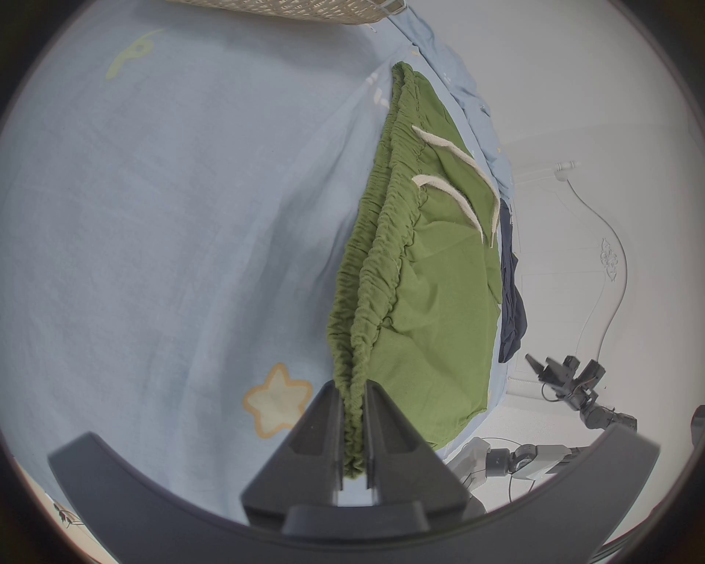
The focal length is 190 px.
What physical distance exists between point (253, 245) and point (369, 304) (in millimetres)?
60

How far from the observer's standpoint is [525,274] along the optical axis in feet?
2.623

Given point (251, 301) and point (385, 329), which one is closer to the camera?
point (251, 301)

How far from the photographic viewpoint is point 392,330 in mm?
107

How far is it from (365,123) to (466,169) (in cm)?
11.2

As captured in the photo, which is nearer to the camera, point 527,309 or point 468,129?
point 468,129

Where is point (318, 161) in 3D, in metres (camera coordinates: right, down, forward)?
(-0.019, -0.068, 0.095)

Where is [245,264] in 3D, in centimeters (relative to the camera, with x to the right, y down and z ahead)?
(-4.4, -0.7, 7.2)

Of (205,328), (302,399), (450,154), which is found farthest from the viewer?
(450,154)

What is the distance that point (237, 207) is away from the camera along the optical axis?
7.0cm

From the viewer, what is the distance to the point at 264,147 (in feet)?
0.251

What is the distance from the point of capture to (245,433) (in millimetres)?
66

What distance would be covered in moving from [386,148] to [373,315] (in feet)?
0.409

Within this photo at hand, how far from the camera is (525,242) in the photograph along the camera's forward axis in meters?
0.839

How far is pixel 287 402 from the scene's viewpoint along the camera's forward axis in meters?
0.081

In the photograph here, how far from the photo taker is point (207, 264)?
0.063 m

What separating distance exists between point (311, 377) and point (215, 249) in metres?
0.075

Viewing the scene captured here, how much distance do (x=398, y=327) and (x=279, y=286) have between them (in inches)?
2.71

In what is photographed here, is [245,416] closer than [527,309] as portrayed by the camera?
Yes

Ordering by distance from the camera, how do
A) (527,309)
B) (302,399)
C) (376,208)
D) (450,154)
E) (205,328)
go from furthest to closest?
(527,309) > (450,154) > (376,208) > (302,399) > (205,328)

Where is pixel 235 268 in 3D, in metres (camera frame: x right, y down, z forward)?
(-0.047, -0.006, 0.069)

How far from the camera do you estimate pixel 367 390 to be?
0.249ft

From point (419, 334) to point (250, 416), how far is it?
0.108m
